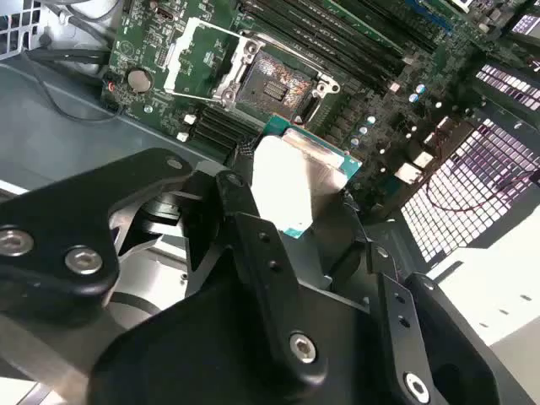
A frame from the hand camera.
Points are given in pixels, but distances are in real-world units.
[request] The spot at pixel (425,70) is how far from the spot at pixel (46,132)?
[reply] Approximately 319 millimetres
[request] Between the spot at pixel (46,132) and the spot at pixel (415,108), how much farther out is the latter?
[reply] Approximately 54 millimetres
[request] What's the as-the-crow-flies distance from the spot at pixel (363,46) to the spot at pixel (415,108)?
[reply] Approximately 78 millimetres
